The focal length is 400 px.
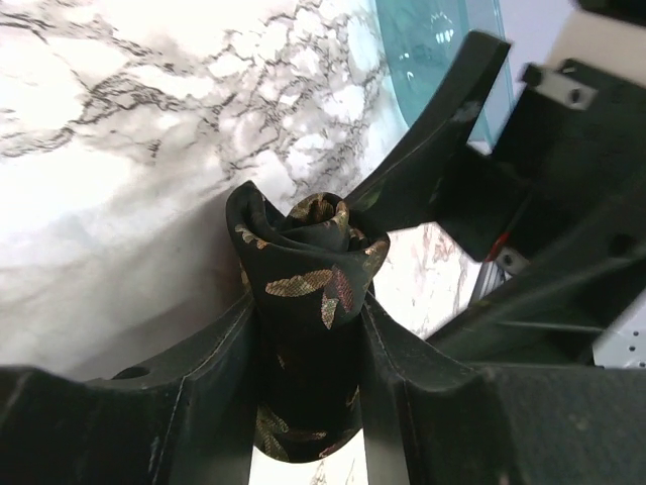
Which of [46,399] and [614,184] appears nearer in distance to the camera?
[46,399]

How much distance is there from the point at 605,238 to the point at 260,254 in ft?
0.367

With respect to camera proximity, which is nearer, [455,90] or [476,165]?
[455,90]

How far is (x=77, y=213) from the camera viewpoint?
12.1cm

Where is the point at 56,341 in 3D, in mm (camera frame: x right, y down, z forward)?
(-78, 27, 113)

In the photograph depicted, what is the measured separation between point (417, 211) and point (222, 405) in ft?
0.532

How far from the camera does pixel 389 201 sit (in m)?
0.199

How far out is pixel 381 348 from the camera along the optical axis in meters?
0.089

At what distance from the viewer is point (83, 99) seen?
0.415ft

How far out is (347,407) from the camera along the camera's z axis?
0.126 metres

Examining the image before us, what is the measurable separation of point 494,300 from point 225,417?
0.323 feet

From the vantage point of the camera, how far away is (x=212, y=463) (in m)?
0.074

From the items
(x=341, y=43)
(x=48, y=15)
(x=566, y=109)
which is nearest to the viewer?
(x=48, y=15)

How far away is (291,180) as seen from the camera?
0.722ft

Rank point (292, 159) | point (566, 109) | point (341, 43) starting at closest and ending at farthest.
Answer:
1. point (566, 109)
2. point (292, 159)
3. point (341, 43)

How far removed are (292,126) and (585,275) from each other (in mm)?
163

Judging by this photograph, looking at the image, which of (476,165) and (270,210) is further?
(476,165)

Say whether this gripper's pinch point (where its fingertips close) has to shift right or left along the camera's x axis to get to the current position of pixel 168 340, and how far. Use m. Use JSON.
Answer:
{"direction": "left", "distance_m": 0.051}

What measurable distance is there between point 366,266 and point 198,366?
5.3 centimetres

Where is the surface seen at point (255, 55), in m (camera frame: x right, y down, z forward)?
(-0.036, -0.100, 0.205)

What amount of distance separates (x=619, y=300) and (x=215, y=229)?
0.161 m

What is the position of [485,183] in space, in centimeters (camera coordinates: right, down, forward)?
(8.1, -3.2, 19.9)

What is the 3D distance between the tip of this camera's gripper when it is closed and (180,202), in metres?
0.063

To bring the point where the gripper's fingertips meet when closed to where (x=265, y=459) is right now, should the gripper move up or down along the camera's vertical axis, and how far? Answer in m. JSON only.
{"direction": "down", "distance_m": 0.079}

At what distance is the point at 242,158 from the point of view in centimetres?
18.8

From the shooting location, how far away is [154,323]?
140 millimetres

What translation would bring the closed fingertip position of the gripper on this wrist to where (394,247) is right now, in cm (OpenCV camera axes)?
(6.5, -1.9, 19.1)
